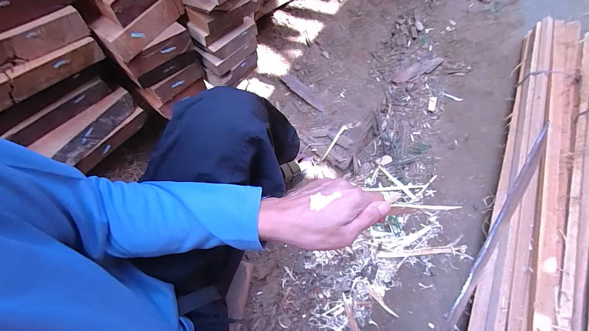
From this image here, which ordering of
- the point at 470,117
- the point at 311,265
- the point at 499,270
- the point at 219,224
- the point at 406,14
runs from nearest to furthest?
the point at 219,224 → the point at 499,270 → the point at 311,265 → the point at 470,117 → the point at 406,14

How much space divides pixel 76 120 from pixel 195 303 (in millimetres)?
390

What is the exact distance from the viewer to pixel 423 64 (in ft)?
3.69

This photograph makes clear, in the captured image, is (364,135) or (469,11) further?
(469,11)

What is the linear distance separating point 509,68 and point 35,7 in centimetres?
135.0

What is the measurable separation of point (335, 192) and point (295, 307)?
593 millimetres

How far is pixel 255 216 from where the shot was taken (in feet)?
0.94

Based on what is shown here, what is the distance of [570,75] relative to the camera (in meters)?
0.82

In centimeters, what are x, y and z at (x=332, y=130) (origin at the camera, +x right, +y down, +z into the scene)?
(12.7, -11.6, 87.7)

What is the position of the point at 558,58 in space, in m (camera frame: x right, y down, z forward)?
(0.858, -0.348, 0.856)

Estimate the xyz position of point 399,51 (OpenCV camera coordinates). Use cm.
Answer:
(45.3, -49.3, 113.9)

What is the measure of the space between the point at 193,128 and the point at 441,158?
898 millimetres

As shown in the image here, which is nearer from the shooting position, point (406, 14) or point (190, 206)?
point (190, 206)

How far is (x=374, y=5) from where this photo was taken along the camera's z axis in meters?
1.18

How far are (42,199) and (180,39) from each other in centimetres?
35.9

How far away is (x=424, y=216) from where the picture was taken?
83.9cm

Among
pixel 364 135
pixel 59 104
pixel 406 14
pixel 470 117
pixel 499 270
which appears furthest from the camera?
pixel 406 14

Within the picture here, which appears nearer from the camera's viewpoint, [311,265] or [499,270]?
[499,270]

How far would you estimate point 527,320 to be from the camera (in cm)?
52.7

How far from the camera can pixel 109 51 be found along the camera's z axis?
0.43m

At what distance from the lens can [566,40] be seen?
88.1 cm

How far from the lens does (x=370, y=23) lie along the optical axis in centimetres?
114.8

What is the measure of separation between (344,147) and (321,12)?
0.61m
